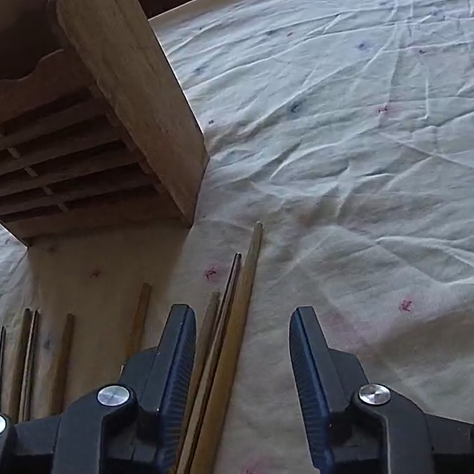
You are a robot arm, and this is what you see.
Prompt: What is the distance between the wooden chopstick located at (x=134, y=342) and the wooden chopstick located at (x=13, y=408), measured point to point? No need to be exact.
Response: About 9 cm.

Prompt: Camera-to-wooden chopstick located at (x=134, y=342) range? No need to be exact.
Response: I'd say 19 cm.

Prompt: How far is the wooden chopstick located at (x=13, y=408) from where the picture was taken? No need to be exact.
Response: The depth is 18 cm.

